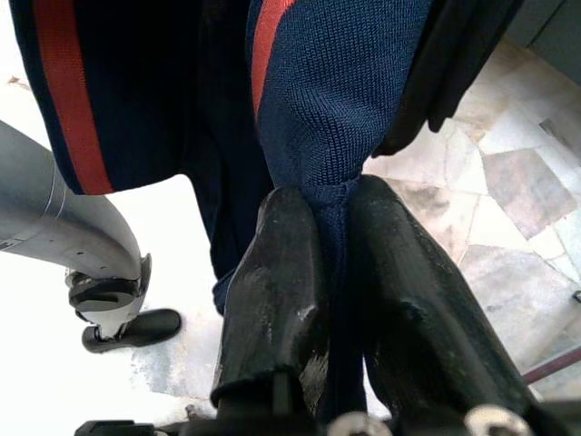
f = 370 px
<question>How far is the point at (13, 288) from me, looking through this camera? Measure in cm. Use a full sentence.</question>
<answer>From the lens, the point at (13, 288) is about 71 cm away.</answer>
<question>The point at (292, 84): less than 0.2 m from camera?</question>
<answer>Yes</answer>
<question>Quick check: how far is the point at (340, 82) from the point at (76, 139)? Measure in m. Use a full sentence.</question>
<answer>The distance separating the point at (340, 82) and the point at (76, 139) is roughly 0.13 m.</answer>
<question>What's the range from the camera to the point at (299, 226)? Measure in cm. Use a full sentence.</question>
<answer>From the viewpoint of this photo, the point at (299, 226) is 7 cm away.</answer>
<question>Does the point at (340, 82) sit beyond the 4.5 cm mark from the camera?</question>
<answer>Yes</answer>
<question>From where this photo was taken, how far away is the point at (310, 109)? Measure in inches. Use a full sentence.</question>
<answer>The depth of the point at (310, 109) is 3 in.</answer>
